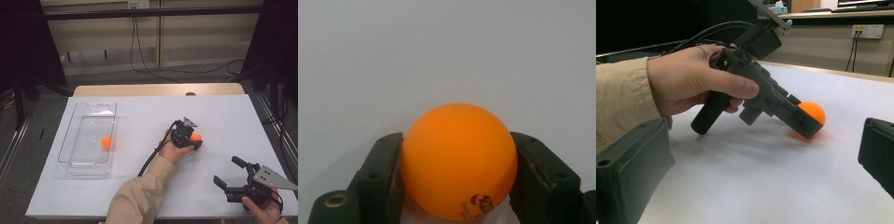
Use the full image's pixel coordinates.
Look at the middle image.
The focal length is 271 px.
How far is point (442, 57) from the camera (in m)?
0.152
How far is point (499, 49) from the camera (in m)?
0.162
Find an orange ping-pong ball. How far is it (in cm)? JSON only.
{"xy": [458, 161], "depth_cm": 6.7}
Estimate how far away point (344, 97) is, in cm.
12.9
